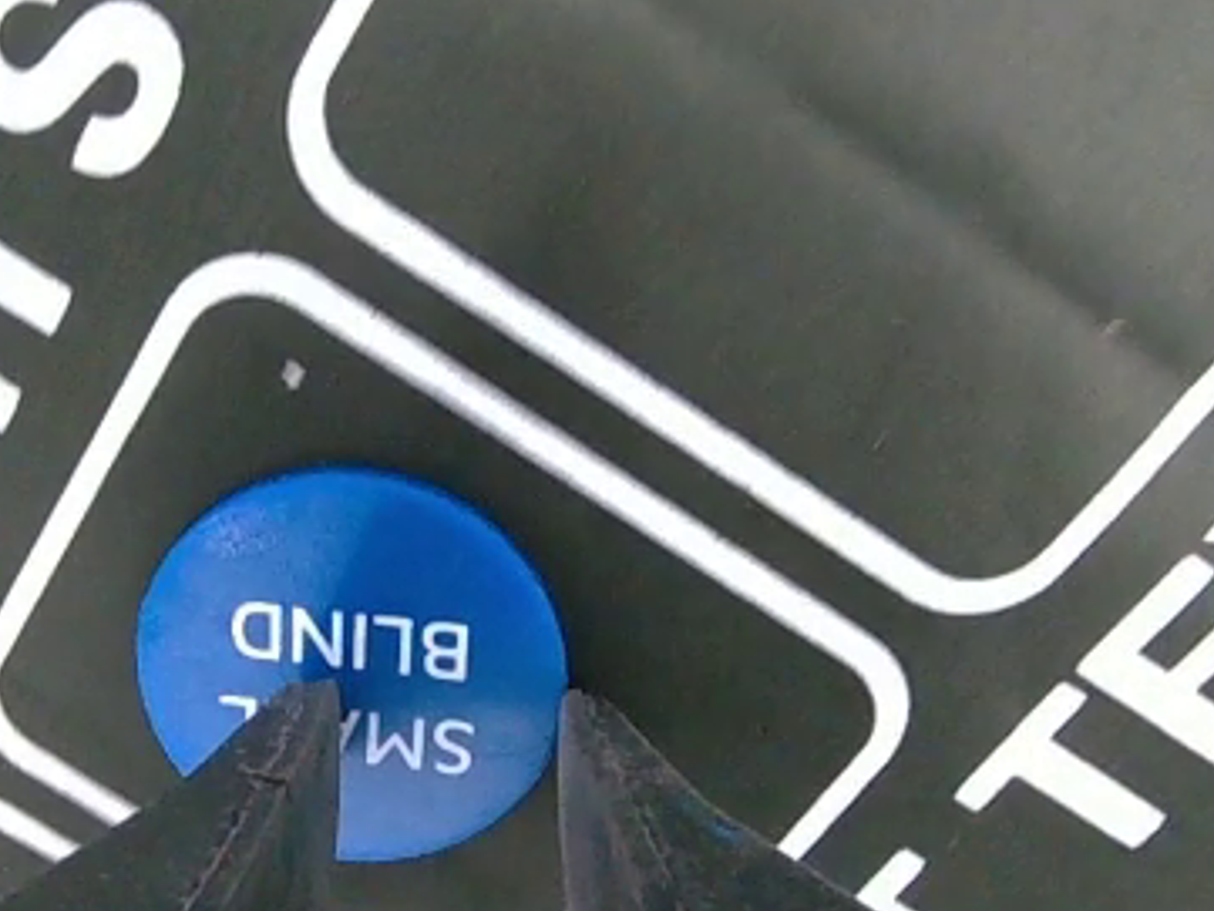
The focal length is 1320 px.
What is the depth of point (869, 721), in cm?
15.0
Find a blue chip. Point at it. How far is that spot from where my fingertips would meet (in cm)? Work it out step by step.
Where the fingertips would meet: at (446, 719), depth ≈ 14.9 cm
Blue chip: at (364, 579), depth ≈ 14.3 cm
Ahead = object depth - fingertip depth = 14.3 - 14.9 = -0.6 cm
Right of the fingertips ≈ -0.9 cm
Down from the fingertips ≈ -1.6 cm
Distance = √(ahead² + right² + down²) = √((-0.6)² + (-0.9)² + (-1.6)²) = 1.9 cm
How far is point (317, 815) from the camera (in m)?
0.128
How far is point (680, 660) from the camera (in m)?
0.149
